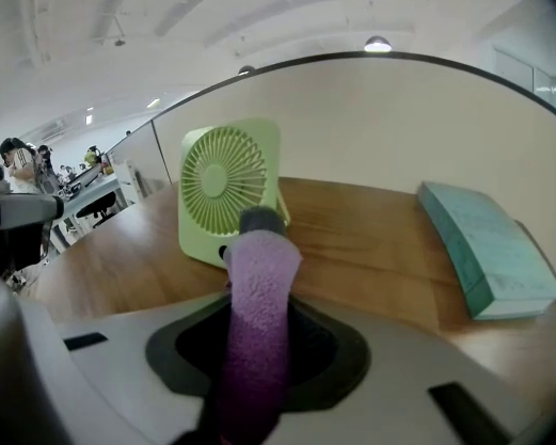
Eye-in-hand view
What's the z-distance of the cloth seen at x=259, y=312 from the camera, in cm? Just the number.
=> 7.3
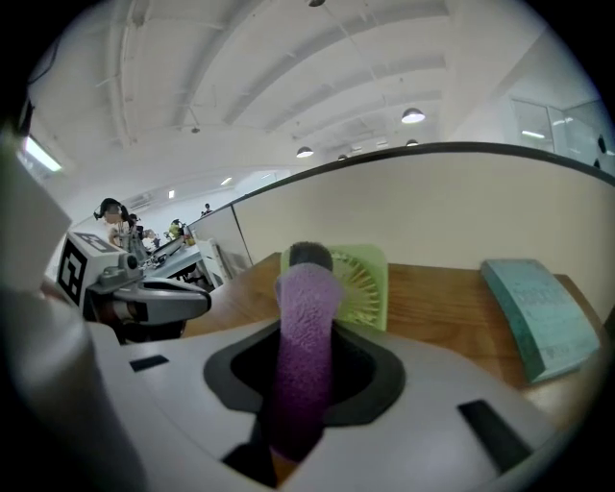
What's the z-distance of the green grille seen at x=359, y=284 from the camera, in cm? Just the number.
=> 14.4
